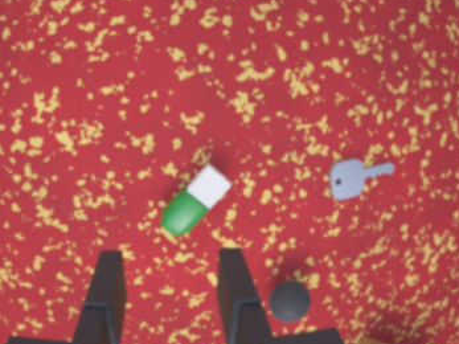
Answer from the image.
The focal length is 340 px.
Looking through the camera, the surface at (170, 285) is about 7.8 in away.
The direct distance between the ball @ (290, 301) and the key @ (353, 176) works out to 3.2 in.
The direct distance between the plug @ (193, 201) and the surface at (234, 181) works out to 1.1 in.
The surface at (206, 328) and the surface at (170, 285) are 1.7 in apart.
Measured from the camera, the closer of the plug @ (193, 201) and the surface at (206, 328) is the plug @ (193, 201).
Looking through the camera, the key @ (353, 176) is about 7.7 in away.
